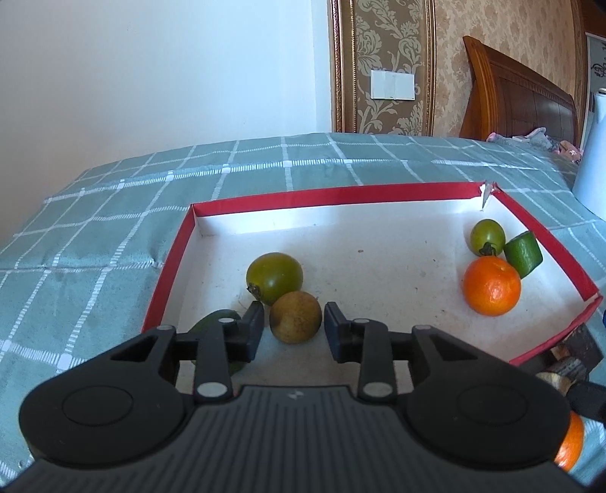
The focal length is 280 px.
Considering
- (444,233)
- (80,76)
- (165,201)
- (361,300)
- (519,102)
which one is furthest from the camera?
(519,102)

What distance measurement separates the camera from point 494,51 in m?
0.77

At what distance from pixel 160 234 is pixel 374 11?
797mm

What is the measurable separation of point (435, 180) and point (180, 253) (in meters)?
0.33

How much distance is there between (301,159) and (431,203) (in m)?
0.22

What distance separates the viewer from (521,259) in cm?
16.5

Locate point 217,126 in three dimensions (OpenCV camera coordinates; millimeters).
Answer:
(-212, -311, 710)

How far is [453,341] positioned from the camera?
0.08 m

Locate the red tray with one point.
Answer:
(167, 265)

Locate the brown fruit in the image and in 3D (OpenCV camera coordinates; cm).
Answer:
[295,317], at (0.0, 4.0, 14.3)

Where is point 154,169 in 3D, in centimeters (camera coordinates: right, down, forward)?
(-24.1, -12.0, 43.1)

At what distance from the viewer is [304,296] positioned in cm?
15.1

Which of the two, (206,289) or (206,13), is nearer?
(206,289)

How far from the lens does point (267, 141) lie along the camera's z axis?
19.98 inches

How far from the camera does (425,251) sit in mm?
219

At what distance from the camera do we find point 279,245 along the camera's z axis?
0.23 meters

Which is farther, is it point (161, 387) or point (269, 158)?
point (269, 158)

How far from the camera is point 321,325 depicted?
0.16 m

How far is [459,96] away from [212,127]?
3.088 feet
